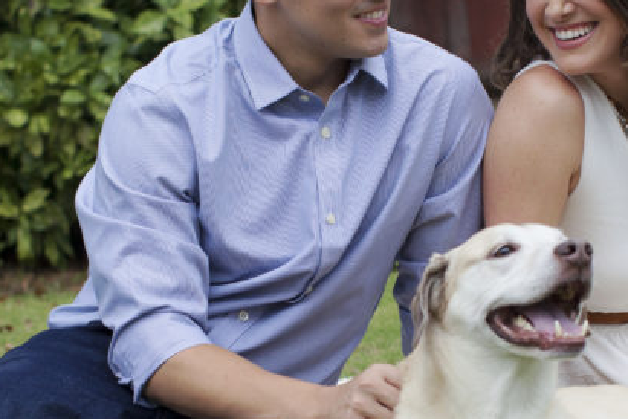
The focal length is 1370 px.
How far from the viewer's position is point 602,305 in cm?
416

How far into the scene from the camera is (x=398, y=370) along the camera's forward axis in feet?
11.5

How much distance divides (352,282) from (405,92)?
0.57 metres

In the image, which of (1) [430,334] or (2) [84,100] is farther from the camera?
(2) [84,100]

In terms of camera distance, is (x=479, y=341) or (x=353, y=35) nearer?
(x=479, y=341)

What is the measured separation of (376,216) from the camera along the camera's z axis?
153 inches

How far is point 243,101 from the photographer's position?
12.8 ft

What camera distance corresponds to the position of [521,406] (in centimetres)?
323

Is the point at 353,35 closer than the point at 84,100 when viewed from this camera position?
Yes

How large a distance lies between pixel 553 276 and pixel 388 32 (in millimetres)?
1297

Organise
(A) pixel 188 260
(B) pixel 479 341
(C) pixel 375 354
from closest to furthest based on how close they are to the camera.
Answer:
(B) pixel 479 341, (A) pixel 188 260, (C) pixel 375 354

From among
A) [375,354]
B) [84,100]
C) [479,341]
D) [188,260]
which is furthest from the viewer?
[84,100]

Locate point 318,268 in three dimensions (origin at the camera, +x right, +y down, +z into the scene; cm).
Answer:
(1, 16, 378)

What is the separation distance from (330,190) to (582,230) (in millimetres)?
815

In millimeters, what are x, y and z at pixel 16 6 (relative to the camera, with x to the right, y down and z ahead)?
(-1768, -1198, 8297)

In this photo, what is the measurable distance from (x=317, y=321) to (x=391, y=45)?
856mm

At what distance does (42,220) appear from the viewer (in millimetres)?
8535

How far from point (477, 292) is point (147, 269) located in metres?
0.99

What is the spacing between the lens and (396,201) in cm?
385

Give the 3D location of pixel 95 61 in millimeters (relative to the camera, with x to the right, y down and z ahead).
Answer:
(-1274, -857, 8119)

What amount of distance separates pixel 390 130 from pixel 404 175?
133 millimetres

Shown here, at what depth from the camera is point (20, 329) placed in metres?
7.30

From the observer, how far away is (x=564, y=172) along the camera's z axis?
12.9 ft
